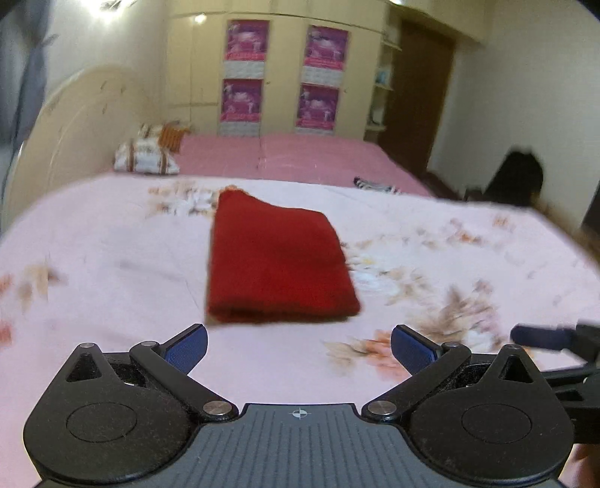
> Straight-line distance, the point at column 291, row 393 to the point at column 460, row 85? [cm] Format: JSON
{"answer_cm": 386.2}
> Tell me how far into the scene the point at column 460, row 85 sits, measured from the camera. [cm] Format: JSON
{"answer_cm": 258.8}
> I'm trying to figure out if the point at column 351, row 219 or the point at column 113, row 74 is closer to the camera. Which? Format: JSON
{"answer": "point at column 351, row 219"}
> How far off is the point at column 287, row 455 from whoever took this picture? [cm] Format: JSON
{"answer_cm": 4.6}
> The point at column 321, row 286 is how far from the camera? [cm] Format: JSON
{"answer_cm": 41.8}
